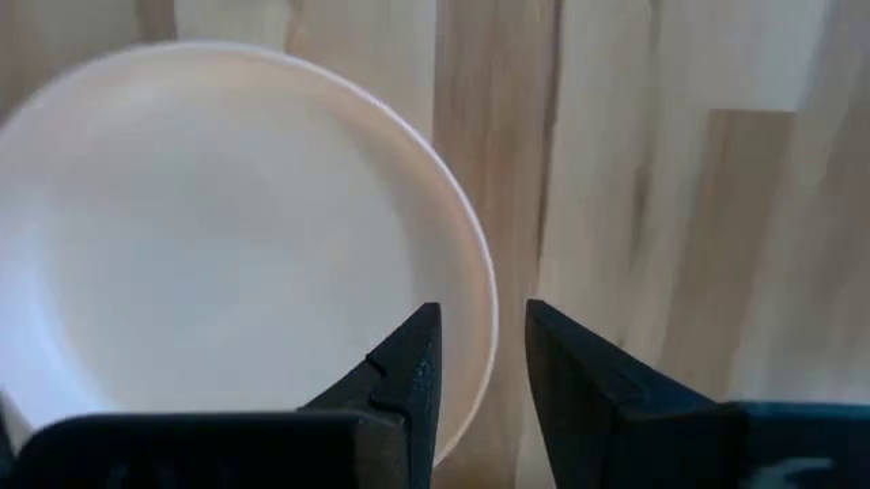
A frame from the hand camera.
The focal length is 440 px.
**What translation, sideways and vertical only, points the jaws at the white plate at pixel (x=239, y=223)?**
0.089 m to the left / 0.004 m up

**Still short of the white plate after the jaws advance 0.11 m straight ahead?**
no

